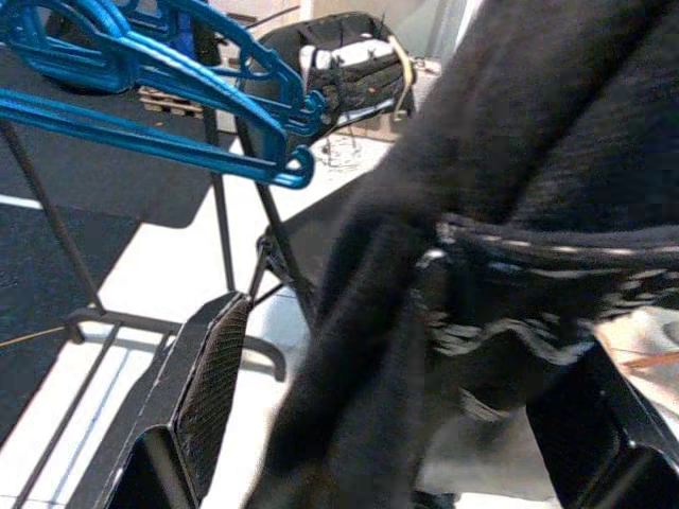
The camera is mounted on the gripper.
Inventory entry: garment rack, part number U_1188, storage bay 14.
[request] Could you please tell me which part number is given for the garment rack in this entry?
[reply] The part number given is U_1188.
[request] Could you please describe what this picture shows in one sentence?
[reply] A robot's or hand-held gripper's camera looks at a black garment with a pale frayed pattern close up, with blue hangers, a dark metal stand, a pale floor and dark mats around it.
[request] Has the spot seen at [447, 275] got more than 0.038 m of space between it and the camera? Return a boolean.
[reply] True
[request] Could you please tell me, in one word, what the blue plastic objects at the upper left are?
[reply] Hangers
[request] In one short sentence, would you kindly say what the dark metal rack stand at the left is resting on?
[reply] The dark metal stand is resting on the pale floor.
